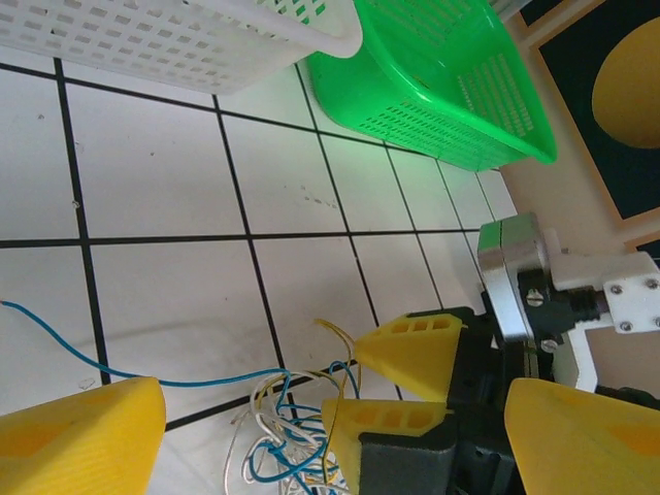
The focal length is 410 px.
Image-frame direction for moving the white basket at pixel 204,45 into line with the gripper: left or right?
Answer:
Right.
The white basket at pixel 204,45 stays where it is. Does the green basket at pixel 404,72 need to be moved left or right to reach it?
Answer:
Left.
